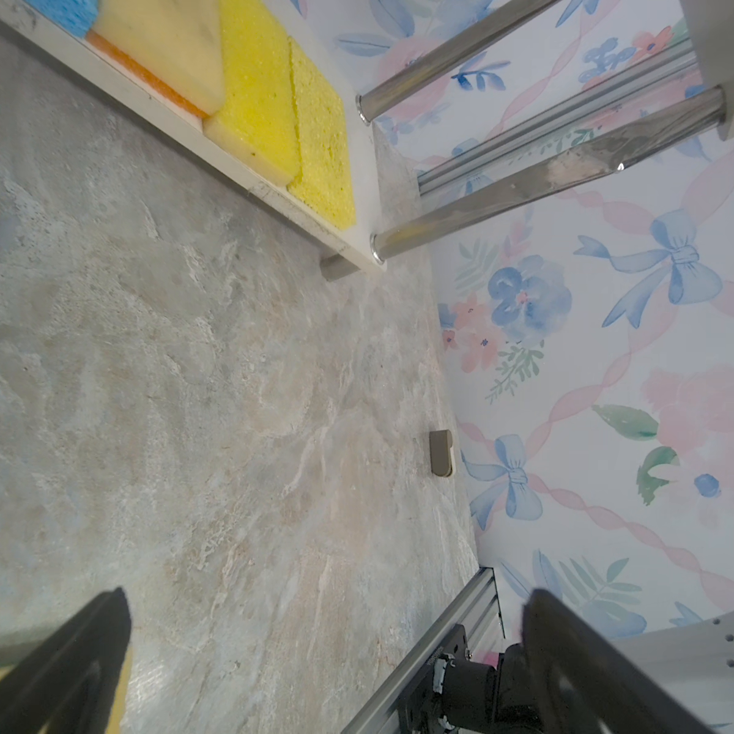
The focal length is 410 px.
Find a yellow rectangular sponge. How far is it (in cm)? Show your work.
Position in the image: (323, 187)
Opposite edges: (306, 55), (323, 217)
Size in pixels = √((323 - 306)² + (217 - 55)²) = 163 px
True size ≈ 12.7 cm
Depth = focal length · true size / size in pixels = 410 · 12.7 / 163 = 31.9 cm
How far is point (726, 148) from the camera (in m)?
0.614
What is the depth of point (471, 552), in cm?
69.1
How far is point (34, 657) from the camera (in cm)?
7.1
